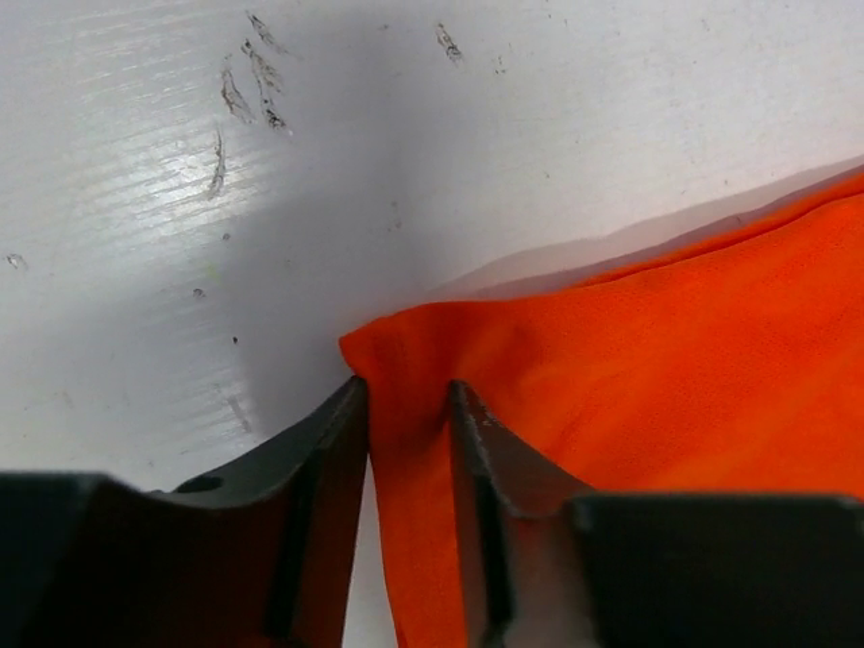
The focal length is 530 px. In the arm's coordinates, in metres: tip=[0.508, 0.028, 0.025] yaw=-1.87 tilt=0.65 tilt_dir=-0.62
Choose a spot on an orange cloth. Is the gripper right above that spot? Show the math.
Orange cloth: at (699, 367)
Going straight down, the gripper lands at: (405, 383)
Offset right in the image ≈ 0.099 m
Offset up in the image ≈ -0.001 m
Image right, in the arm's axes = (cos(yaw), sin(yaw)) = (cos(-1.87), sin(-1.87)) = (-0.295, -0.956)
Image up, in the arm's axes = (-sin(yaw), cos(yaw)) = (0.956, -0.295)
Move = offset right × image right + offset up × image up = 0.099 × (-0.295, -0.956) + (-0.001) × (0.956, -0.295) = (-0.030, -0.094) m
New position = tip + move = (0.508, 0.028) + (-0.030, -0.094) = (0.478, -0.066) m
Length of the move = √((-0.030)² + (-0.094)²) = 0.099 m
Lined up (within 0.02 m)? 0.099 ≥ 0.02, so no
